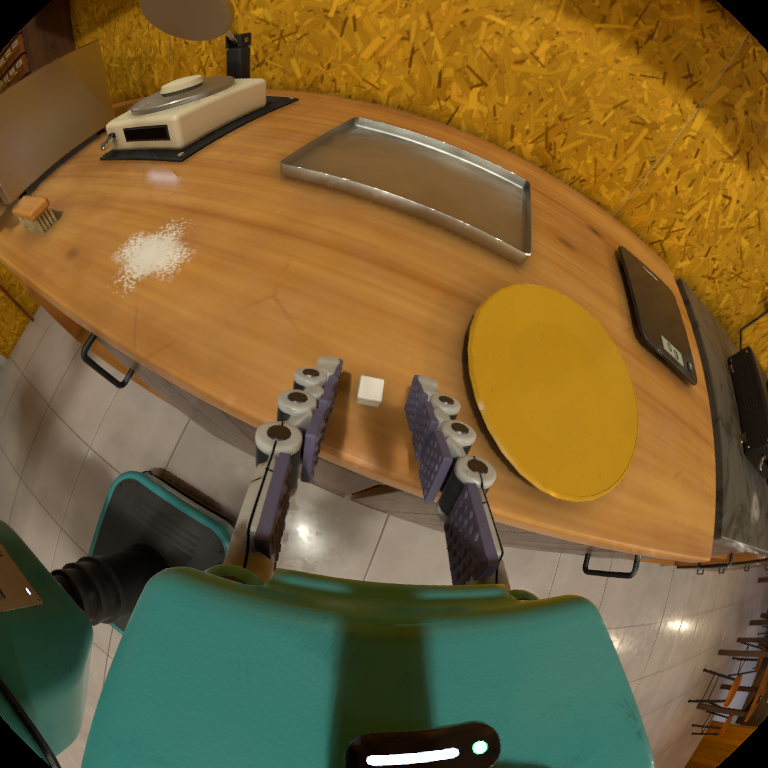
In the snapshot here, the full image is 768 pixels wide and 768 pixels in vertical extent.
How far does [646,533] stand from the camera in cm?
20.3

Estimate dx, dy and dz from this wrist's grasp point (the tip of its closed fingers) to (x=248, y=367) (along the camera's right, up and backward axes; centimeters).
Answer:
(-8.8, 2.0, -4.7)

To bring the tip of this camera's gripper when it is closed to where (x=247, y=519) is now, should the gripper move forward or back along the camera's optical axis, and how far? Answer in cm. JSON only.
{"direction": "back", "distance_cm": 8.5}

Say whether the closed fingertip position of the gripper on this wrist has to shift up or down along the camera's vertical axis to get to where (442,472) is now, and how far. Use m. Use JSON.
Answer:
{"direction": "down", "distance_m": 0.022}

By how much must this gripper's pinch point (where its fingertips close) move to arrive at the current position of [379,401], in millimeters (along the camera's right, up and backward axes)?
(2, -2, -44)

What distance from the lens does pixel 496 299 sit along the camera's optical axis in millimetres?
236

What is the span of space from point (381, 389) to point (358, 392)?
0.01 metres

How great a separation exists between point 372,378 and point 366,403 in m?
0.02

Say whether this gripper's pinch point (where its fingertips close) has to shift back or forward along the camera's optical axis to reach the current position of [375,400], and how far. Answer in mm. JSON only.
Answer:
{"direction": "forward", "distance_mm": 43}

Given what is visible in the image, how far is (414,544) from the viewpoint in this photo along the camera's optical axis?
0.99 metres

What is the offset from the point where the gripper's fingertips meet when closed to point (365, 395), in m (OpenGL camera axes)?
(-0.007, 0.001, -0.042)

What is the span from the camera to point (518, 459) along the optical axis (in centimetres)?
18.5

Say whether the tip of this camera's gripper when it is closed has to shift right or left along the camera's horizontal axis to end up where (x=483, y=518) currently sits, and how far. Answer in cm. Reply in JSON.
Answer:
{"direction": "right", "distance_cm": 3.2}

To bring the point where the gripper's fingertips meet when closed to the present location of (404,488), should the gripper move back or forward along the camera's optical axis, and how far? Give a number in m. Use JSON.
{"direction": "forward", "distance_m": 0.057}

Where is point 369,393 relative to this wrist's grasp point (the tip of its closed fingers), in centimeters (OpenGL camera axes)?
(-0.5, 0.3, -4.4)

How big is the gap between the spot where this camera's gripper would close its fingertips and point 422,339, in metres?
0.10

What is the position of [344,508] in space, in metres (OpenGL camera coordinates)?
(-0.137, -0.431, -0.995)

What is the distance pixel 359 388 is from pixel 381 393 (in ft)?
0.05

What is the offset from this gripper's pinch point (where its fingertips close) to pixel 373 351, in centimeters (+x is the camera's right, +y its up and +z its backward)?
(-0.3, 3.2, -6.9)

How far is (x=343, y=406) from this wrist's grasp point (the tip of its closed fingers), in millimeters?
55
